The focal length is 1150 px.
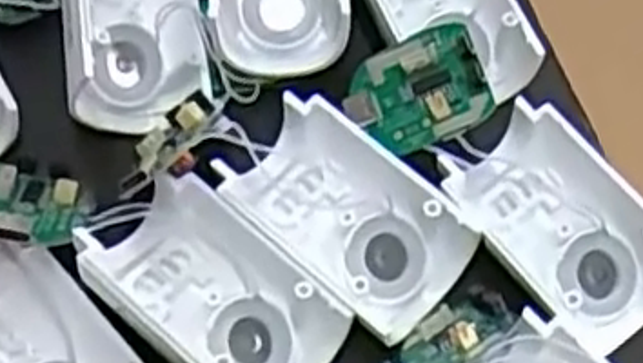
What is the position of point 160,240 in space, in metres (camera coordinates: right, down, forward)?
(-0.038, 0.014, 0.278)

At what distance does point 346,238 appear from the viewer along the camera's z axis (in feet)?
0.893

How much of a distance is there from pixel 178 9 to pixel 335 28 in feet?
0.136

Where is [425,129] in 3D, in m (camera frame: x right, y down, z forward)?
(0.025, -0.012, 0.274)

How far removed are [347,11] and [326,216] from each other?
51 mm

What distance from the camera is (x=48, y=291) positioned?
0.270 m

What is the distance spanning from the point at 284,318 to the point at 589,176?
0.082 meters

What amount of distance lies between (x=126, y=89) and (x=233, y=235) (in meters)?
0.048

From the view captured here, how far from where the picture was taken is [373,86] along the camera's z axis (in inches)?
11.10

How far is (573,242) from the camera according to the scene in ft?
0.885

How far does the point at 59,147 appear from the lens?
286 millimetres

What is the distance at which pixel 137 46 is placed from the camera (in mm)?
297

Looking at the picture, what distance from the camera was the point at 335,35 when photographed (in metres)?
0.290

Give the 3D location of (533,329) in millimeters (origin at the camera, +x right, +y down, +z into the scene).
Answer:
(46, 32, 251)

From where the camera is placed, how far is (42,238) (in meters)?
0.267

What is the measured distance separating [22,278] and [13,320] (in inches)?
0.41

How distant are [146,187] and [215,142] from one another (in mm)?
19

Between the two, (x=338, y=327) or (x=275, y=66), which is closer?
(x=338, y=327)

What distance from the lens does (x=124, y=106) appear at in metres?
0.294

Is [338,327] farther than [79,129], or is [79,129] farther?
[79,129]
